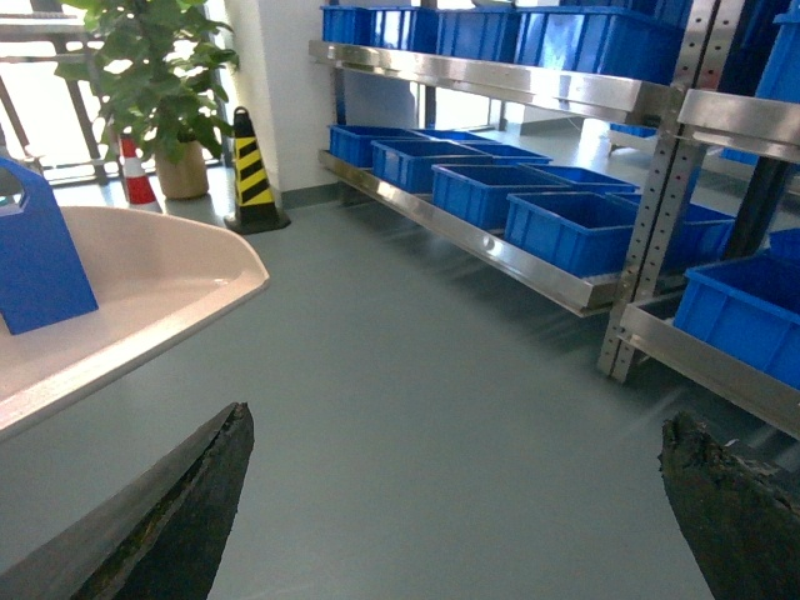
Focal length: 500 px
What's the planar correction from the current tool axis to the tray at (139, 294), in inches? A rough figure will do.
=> The in-plane displacement from the gripper axis to the tray at (139, 294) amounts to 7 in left and 3 in down.
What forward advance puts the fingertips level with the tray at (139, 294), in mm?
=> The axial distance from the jaws to the tray at (139, 294) is 195 mm.
